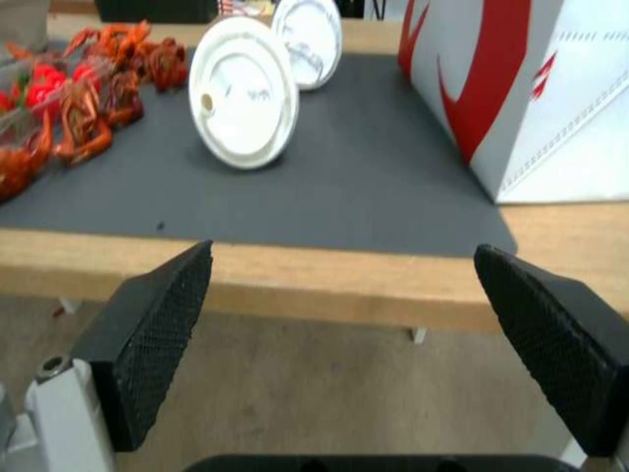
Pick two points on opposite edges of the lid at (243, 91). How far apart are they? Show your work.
True span: about 8.5 cm
Opposite edges: (190, 106), (293, 78)
Apparent span = sqrt((293 - 190)^2 + (106 - 78)^2) = 107 px
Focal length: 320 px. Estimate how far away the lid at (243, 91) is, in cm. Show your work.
Distance = focal length * true span / apparent span = 320 * 8.5 / 107 = 25.4 cm
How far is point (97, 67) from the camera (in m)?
0.361
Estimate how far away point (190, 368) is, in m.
1.032
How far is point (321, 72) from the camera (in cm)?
38.5
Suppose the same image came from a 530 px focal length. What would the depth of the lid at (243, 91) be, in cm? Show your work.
Distance = focal length * true span / apparent span = 530 * 8.5 / 107 = 42.1 cm
